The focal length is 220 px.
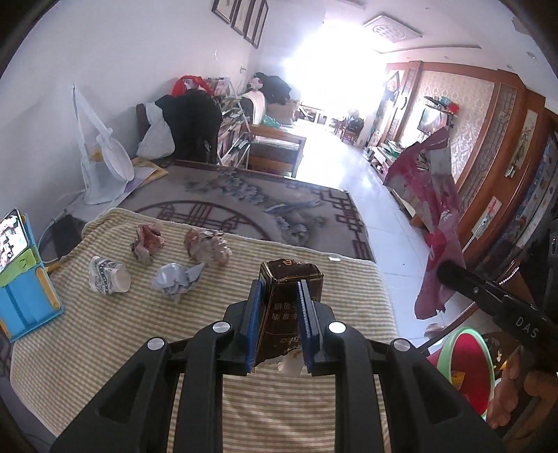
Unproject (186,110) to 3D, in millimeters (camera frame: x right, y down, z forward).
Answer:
(-383, -509, 713)

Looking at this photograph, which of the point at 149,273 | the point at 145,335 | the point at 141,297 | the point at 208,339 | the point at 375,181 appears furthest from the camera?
the point at 375,181

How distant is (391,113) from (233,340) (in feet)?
15.633

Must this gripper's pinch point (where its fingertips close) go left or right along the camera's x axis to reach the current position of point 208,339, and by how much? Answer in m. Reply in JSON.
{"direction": "left", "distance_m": 0.026}

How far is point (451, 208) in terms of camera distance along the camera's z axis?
0.126 m

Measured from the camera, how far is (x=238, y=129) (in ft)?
5.022

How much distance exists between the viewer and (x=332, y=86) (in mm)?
3933

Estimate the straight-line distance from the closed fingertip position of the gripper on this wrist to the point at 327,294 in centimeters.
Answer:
30.0

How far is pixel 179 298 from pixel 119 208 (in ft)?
0.993

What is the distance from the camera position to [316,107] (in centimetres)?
439.2

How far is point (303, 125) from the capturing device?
4577mm

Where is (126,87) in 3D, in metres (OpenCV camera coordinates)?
(-0.558, -0.536, 0.486)

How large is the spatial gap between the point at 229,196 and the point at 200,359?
1.835 ft

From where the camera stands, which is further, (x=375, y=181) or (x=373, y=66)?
(x=373, y=66)

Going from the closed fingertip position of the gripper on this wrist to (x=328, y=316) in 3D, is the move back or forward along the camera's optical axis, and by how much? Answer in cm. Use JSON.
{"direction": "back", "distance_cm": 4.1}

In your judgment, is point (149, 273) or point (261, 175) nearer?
point (149, 273)

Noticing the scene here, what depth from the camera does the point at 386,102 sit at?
11.961 feet

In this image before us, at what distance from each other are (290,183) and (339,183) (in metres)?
2.121

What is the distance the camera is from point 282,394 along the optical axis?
24.6 cm

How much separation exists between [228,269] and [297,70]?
12.333 feet

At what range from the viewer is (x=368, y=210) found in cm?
228.5

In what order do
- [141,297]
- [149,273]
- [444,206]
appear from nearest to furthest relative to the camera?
[444,206]
[141,297]
[149,273]

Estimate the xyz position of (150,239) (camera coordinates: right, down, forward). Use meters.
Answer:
(-0.249, 0.008, 0.360)

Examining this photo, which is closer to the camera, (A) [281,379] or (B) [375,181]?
(A) [281,379]

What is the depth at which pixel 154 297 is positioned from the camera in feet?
1.032

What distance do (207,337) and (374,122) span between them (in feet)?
17.426

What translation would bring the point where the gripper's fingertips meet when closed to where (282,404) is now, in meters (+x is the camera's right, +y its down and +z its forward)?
(0.004, 0.206, 0.104)
